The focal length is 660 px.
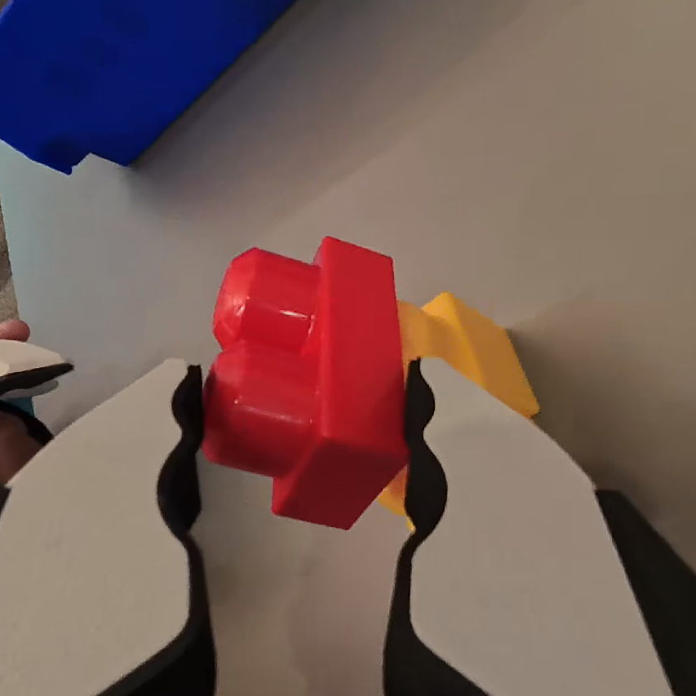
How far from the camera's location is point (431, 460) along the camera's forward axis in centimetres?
9.8

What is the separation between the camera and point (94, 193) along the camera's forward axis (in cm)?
42.2

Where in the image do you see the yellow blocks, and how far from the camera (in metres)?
[480,352], 0.186 metres

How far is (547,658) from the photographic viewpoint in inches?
2.66

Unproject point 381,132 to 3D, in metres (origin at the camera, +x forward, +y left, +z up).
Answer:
(0.276, -0.012, 0.084)

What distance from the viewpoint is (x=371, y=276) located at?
15.5 centimetres

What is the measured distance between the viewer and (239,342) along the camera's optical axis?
0.139m

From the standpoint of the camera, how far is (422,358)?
0.127 metres

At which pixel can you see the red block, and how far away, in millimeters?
(334, 326), 141 millimeters

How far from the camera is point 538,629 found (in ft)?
0.233

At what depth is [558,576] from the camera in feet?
0.257

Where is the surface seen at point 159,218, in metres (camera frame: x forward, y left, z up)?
(0.365, 0.106, 0.069)
